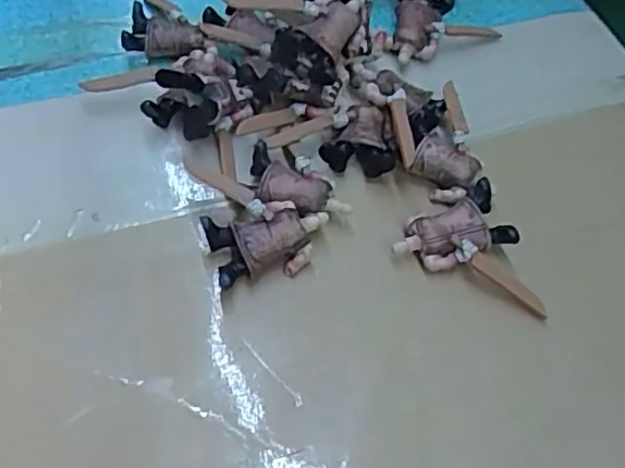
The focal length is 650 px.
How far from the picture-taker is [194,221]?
0.33 metres

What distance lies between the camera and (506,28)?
423mm

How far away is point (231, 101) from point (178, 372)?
0.15m

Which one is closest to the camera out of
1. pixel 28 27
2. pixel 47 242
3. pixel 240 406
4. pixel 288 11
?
pixel 240 406

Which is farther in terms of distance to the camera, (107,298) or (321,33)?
(321,33)

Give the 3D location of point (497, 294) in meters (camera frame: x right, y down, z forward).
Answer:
(0.091, 0.030, 0.318)

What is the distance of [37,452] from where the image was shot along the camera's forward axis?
266 mm

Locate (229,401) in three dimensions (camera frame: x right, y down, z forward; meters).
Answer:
(-0.036, 0.073, 0.282)

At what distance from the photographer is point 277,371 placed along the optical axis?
294mm

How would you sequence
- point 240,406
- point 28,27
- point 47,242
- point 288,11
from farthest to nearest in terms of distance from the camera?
point 28,27 → point 288,11 → point 47,242 → point 240,406

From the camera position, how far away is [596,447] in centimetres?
28.4

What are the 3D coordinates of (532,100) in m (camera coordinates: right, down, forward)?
(0.137, -0.083, 0.401)

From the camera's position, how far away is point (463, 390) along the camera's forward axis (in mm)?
294

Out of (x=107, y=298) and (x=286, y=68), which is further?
(x=286, y=68)

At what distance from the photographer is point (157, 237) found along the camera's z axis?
324 mm

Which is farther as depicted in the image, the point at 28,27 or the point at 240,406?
the point at 28,27

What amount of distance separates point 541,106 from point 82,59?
282 millimetres

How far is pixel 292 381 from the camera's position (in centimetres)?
29.1

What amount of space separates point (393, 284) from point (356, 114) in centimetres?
10.0

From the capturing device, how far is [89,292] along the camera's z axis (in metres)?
0.30

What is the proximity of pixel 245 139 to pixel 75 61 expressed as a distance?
0.397ft

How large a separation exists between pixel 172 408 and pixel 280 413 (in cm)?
4.6

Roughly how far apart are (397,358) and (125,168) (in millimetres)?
174
